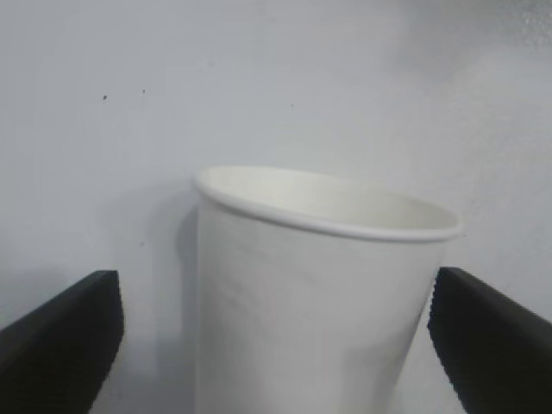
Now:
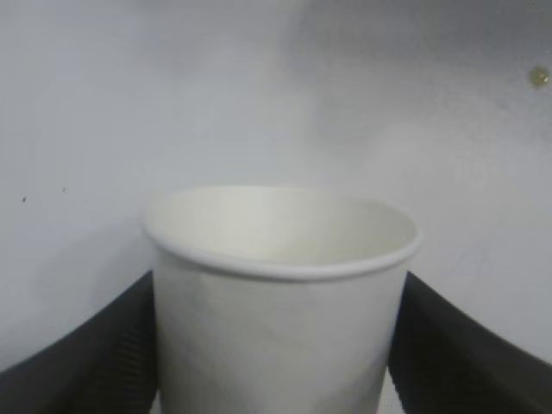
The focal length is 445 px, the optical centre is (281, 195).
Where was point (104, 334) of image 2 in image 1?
on the gripper
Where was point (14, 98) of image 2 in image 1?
out of view
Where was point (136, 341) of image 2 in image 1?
on the gripper
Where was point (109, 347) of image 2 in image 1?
on the gripper
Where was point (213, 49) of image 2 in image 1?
out of view
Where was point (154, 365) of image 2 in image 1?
on the gripper
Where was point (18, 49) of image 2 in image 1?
out of view
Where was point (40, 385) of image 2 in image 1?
on the gripper
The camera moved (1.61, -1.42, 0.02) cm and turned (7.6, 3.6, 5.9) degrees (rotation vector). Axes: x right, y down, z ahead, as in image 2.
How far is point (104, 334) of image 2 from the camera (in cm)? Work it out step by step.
In image 1: it moves with the camera, so can't triangulate
Depth: about 8.6 cm
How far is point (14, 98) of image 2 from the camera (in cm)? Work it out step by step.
In image 1: out of view, so can't triangulate
Depth: about 15.4 cm
